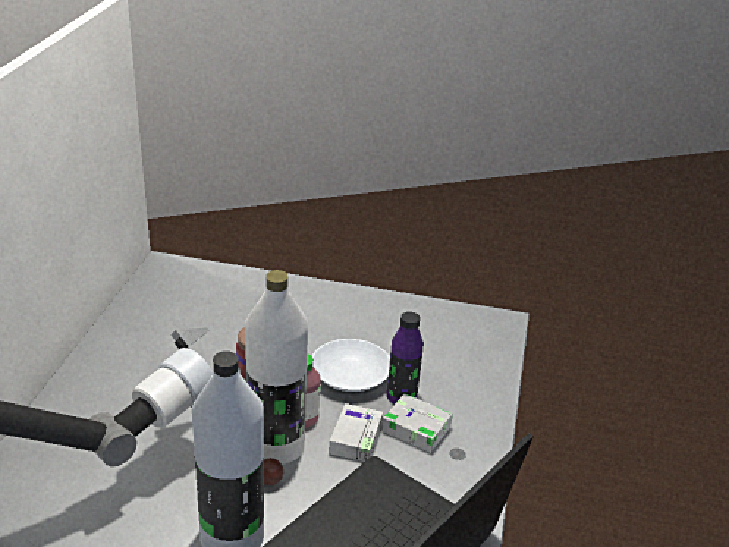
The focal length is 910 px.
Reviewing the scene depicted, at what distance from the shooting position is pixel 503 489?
3.837 ft

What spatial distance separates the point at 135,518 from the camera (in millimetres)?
1242

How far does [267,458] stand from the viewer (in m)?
1.311

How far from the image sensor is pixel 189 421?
4.650 feet

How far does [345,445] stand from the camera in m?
1.359

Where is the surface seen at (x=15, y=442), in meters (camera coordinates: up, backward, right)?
(-0.259, -1.352, -0.536)

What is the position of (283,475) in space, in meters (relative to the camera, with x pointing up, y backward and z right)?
(-0.302, -1.332, -0.120)

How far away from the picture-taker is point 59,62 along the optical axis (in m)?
1.381

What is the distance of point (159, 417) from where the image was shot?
1.245 meters

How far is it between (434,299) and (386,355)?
0.797 ft

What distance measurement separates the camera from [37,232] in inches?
54.63

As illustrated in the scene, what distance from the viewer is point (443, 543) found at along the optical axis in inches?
41.78

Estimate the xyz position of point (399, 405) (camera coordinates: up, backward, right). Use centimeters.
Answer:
(-21.0, -143.8, 5.6)
